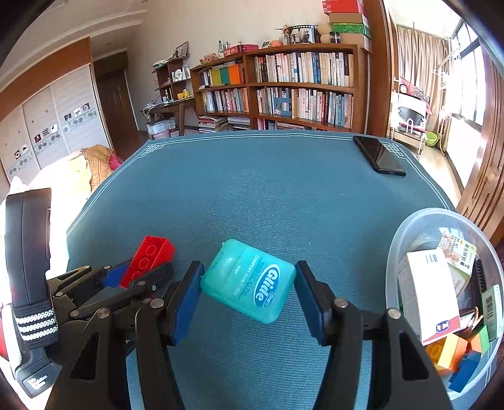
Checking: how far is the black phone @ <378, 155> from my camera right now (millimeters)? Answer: That's 328 mm.
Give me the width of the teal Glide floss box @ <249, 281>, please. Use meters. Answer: Roughly 0.048 m.
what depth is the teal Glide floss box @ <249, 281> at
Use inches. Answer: Close to 4.0 in.
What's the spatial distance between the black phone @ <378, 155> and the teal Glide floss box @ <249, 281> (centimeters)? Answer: approx 39.1 cm
